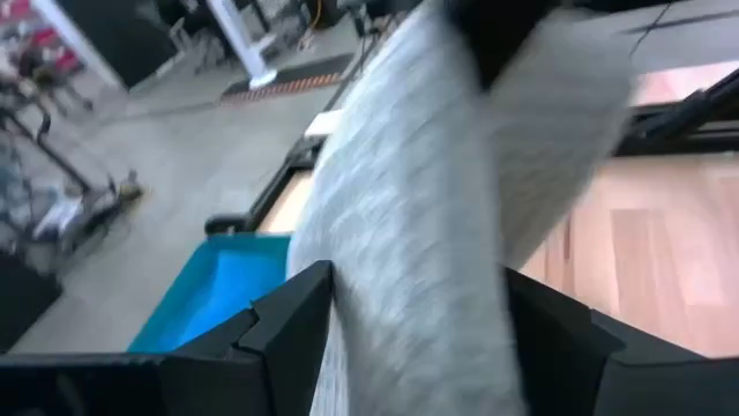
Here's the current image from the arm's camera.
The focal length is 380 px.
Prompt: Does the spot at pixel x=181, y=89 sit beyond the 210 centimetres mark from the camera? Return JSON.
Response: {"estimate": true}

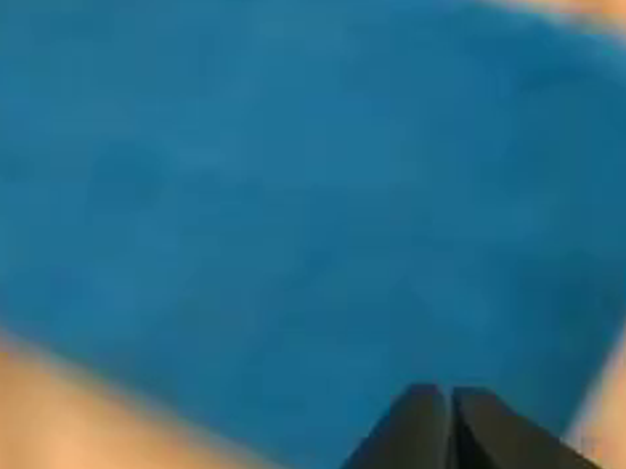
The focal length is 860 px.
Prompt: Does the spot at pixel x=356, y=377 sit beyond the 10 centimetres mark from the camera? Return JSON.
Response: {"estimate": true}

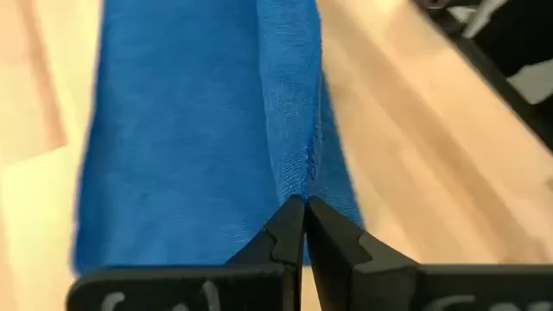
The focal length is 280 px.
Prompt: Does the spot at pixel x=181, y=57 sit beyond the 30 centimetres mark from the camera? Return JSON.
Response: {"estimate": false}

